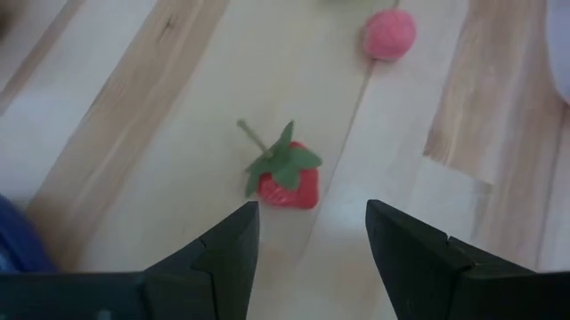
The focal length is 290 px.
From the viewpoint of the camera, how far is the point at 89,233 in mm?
140

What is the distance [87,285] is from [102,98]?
0.488 feet

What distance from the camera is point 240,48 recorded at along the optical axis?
16.8cm

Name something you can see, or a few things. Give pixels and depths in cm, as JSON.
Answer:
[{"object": "toy strawberry", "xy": [285, 178], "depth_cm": 12.4}, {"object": "pink ball", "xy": [389, 34], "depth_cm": 15.7}]

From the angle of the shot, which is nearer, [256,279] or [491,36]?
[256,279]

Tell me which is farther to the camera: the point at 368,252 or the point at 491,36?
the point at 491,36

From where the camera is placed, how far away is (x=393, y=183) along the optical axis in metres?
0.159

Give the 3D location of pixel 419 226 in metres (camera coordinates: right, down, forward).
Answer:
(0.037, 0.018, 0.080)

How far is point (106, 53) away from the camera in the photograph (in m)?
0.160

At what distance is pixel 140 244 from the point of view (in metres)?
0.141

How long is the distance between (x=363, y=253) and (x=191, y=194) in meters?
0.094

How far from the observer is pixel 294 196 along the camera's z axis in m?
0.133

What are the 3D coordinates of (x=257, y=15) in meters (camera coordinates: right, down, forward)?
(-0.017, -0.088, 0.174)

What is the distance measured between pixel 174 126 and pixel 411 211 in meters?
0.136

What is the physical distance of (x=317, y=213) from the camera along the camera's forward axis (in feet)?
0.499

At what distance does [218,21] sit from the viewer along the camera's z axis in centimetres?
17.0

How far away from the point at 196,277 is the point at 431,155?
0.152 meters

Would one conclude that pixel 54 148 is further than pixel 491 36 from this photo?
No
